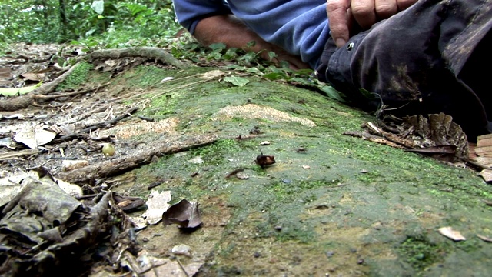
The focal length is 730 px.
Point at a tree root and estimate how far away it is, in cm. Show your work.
Pixel: (133, 159)
Edge pixels: (56, 176), (216, 136)
Size in pixels = √((216 - 56)² + (176 - 136)²) = 165 px
Physical size ≈ 25.7 cm
Depth = focal length · physical size / size in pixels = 730 · 25.7 / 165 = 113.7 cm
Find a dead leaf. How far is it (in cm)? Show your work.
Pixel: (34, 136)
Edge pixels: (14, 137), (55, 135)
Size in pixels = √((55 - 14)² + (137 - 135)²) = 41 px
Physical size ≈ 7.6 cm
Depth = focal length · physical size / size in pixels = 730 · 7.6 / 41 = 135.3 cm
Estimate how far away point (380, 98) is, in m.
1.461
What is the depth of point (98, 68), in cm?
188.0
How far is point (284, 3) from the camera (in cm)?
192.2
